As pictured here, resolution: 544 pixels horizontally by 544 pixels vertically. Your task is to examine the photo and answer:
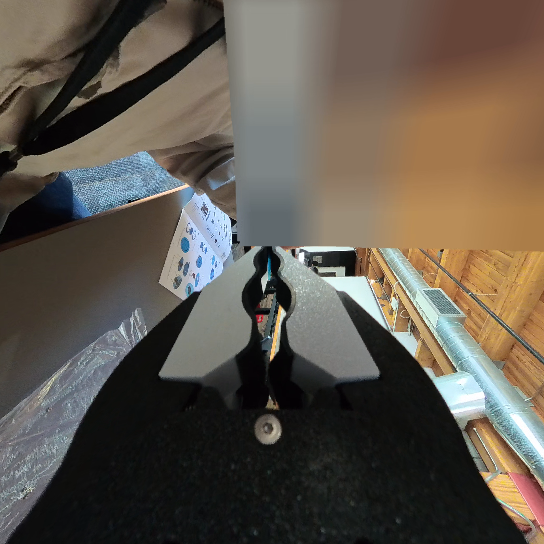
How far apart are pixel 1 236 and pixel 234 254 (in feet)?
5.049

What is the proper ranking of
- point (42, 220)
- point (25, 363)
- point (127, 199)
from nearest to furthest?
1. point (25, 363)
2. point (42, 220)
3. point (127, 199)

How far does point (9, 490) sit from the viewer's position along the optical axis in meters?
0.244

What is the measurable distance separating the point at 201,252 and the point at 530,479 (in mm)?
3390

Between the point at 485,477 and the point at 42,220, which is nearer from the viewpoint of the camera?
the point at 42,220

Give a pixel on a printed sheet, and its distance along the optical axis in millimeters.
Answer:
(197, 253), 651 millimeters

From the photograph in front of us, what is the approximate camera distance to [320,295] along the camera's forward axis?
0.093 m

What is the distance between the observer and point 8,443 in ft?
0.802

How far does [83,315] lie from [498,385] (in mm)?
3386

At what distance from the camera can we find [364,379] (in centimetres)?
6.4

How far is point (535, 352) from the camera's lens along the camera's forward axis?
1.870 metres

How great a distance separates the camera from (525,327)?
8.479 feet

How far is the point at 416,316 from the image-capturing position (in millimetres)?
4018

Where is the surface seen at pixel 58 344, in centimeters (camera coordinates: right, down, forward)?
(-27.5, 9.3, 29.4)

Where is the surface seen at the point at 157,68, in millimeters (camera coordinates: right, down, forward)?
(-82, -146, 164)

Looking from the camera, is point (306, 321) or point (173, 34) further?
point (173, 34)

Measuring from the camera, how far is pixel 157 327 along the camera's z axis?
7.9cm

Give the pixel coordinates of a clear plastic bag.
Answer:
(59, 397)

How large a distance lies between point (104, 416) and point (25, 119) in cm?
23.7
